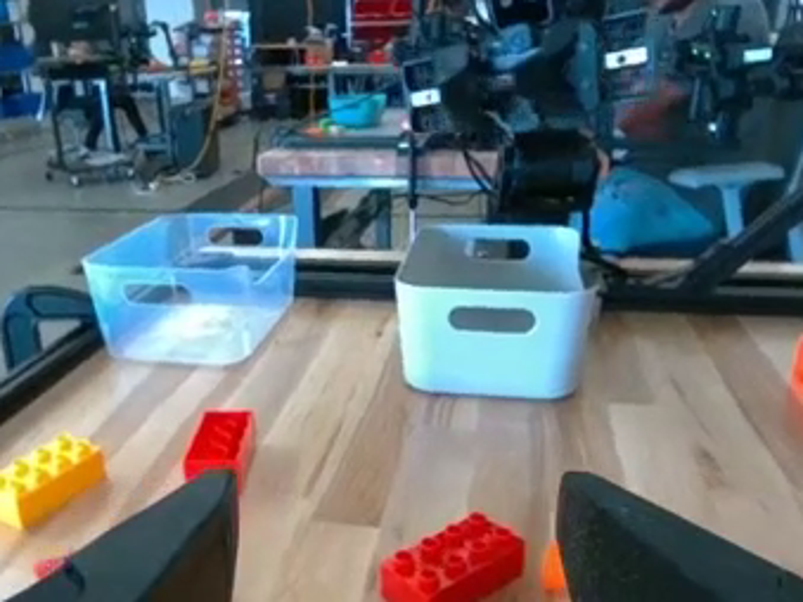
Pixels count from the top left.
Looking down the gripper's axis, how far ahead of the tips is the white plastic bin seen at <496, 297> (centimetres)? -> about 40.2 centimeters
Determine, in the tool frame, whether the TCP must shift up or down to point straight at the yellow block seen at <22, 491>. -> down
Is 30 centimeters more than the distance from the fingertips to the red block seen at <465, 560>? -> yes
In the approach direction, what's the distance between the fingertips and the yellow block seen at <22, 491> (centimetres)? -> about 26.6 centimeters
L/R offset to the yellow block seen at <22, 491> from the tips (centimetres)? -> left by 18.2 centimeters
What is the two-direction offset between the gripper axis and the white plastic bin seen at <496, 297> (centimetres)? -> right by 9.1 centimeters, down by 6.9 centimeters
